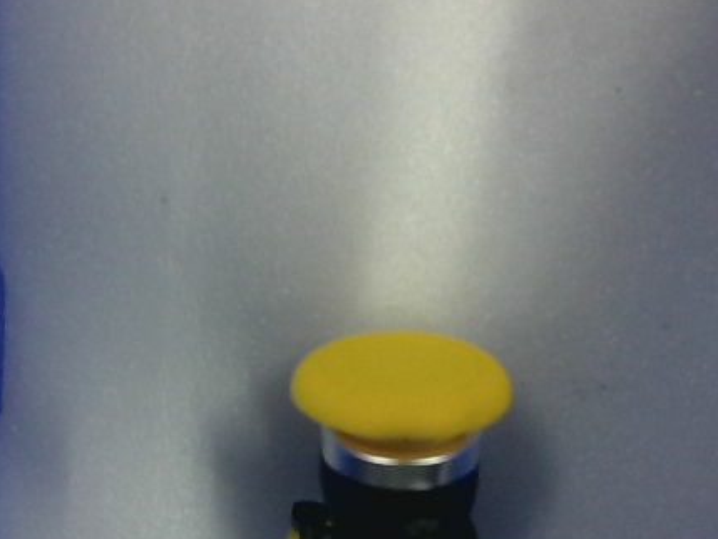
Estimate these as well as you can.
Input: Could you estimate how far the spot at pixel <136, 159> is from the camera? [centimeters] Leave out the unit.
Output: 15.1
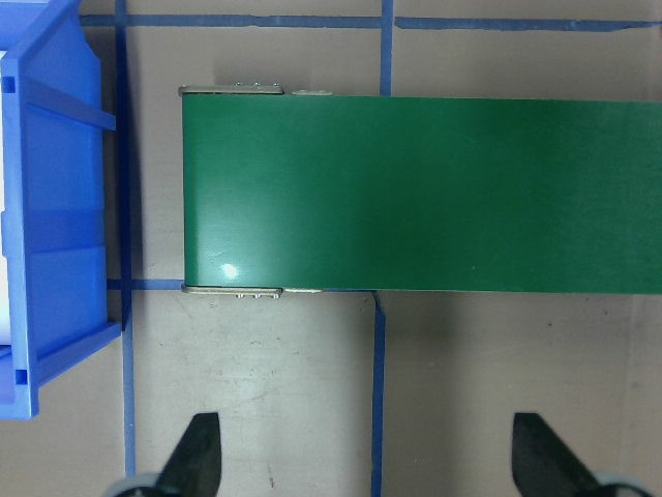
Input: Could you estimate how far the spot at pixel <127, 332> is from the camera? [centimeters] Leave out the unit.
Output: 45.6
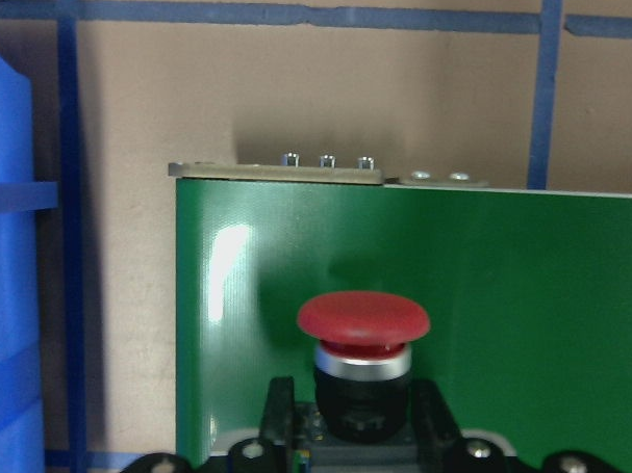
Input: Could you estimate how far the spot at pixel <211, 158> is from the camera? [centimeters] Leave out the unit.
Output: 24.8
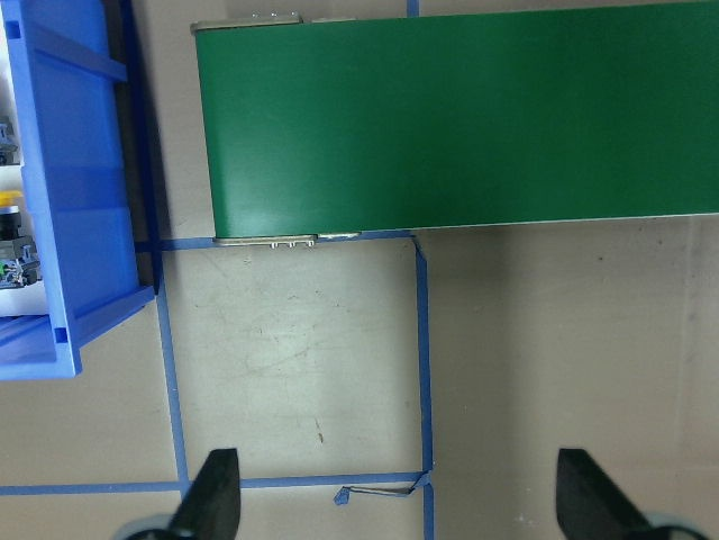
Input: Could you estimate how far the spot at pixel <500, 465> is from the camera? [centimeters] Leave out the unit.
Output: 50.5
